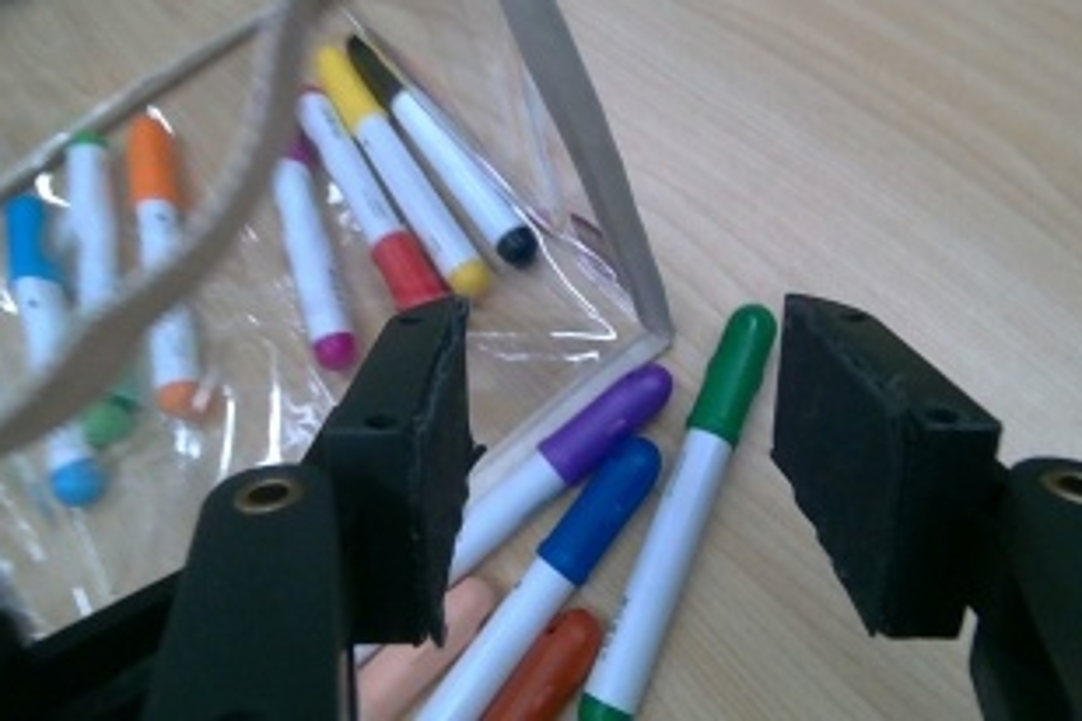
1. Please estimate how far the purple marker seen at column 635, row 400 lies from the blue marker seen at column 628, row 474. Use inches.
Around 0.9 inches
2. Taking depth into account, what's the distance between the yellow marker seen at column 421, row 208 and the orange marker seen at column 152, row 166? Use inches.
Around 4.6 inches
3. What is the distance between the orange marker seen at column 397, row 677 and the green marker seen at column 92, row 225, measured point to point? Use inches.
Around 8.2 inches
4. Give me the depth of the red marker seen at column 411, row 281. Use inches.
Around 10.4 inches
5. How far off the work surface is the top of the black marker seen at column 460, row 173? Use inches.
Around 0.7 inches
